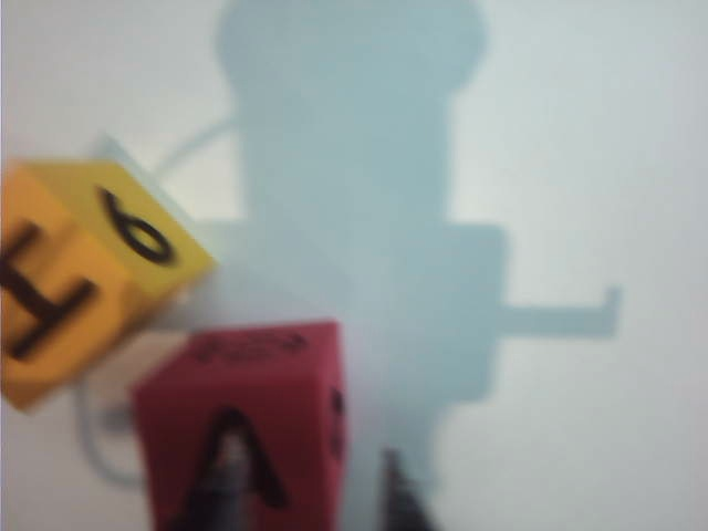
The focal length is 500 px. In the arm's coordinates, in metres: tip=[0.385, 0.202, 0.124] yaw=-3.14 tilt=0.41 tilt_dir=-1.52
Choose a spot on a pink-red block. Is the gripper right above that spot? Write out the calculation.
Pink-red block: at (245, 410)
Spot straight below the gripper: (331, 384)
Gap right in the picture ~ -0.022 m
Gap up in the picture ~ -0.005 m
Picture right, in the arm's axes = (cos(yaw), sin(yaw)) = (cos(-3.14), sin(-3.14)) = (-1.000, -0.002)
Picture up, in the arm's axes = (-sin(yaw), cos(yaw)) = (0.002, -1.000)
Move = gap right * picture right + gap up * picture up = -0.022 * (-1.000, -0.002) + (-0.005) * (0.002, -1.000) = (0.022, 0.005) m
New position = tip + move = (0.385, 0.202) + (0.022, 0.005) = (0.407, 0.207) m
Length of the move = sqrt(0.022**2 + 0.005**2) = 0.023 m
Lined up (within 0.02 m)? 0.023 >= 0.02, so no
